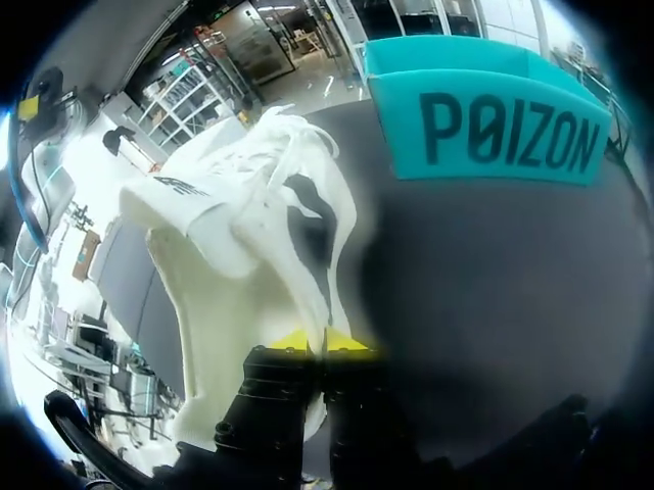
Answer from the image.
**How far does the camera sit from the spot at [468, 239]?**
8.1 inches

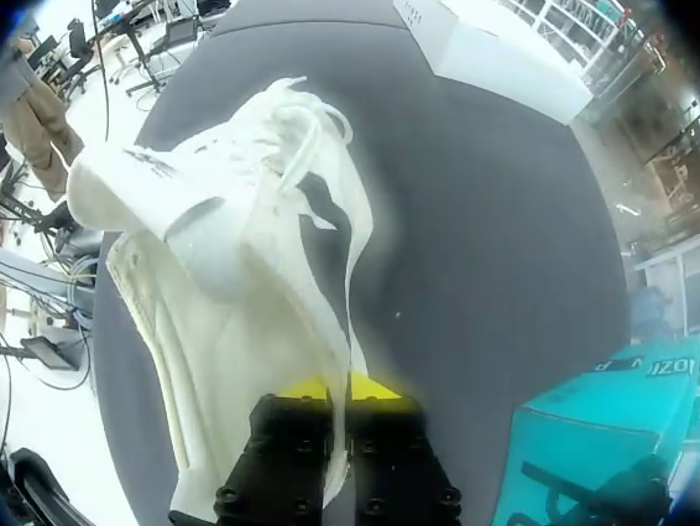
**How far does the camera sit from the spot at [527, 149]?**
10.3 inches

